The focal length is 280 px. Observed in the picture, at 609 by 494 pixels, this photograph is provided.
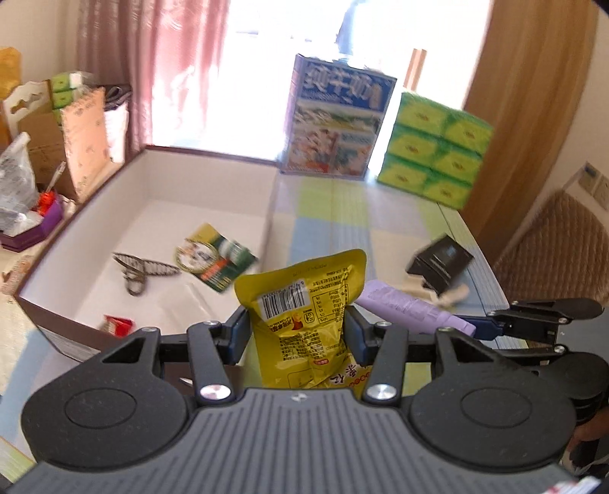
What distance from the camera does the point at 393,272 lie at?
1.535 feet

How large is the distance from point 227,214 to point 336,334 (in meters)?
0.398

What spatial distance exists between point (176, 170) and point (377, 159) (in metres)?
0.494

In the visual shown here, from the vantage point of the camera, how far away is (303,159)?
62.3cm

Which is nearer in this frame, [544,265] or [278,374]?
[278,374]

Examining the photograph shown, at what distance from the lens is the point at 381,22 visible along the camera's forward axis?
121.8 centimetres

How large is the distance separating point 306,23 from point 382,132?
1.189m

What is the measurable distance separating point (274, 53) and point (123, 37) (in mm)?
880

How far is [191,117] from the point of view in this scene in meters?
1.408

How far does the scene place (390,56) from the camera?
3.844ft

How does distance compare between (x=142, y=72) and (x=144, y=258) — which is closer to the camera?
(x=144, y=258)

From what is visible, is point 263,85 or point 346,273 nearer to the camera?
point 346,273

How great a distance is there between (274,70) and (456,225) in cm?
132.7

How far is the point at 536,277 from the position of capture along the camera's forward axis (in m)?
0.709

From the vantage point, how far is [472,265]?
20.84 inches

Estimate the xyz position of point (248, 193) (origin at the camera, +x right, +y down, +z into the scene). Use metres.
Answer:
(-0.087, -0.085, 0.466)

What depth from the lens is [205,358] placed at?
7.6cm

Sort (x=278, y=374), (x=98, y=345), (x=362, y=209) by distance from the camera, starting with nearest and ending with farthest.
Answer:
(x=278, y=374) < (x=98, y=345) < (x=362, y=209)

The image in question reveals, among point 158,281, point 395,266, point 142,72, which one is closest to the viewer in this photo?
point 158,281

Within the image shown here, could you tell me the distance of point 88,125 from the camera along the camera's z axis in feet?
2.863

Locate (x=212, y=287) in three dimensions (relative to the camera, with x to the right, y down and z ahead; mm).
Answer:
(-119, 56, 369)

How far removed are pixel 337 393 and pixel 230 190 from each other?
43.9 centimetres

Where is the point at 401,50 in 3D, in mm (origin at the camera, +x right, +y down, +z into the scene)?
(442, -857, 988)
